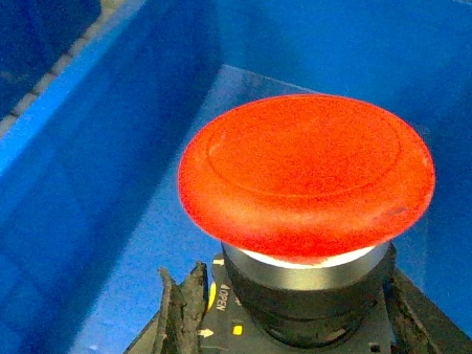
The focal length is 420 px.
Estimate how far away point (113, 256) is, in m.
0.368
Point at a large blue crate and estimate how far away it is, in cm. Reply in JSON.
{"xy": [34, 329], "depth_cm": 29.6}
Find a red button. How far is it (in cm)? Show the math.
Position in the image: (306, 179)
Edge pixels: (185, 210), (423, 142)
Apparent size = sqrt((423 - 185)^2 + (210 - 142)^2) = 248 px
True size: about 4.1 cm
Distance = focal length * true size / apparent size = 420 * 4.1 / 248 = 6.9 cm
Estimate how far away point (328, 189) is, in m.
0.061
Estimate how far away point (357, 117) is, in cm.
7.4
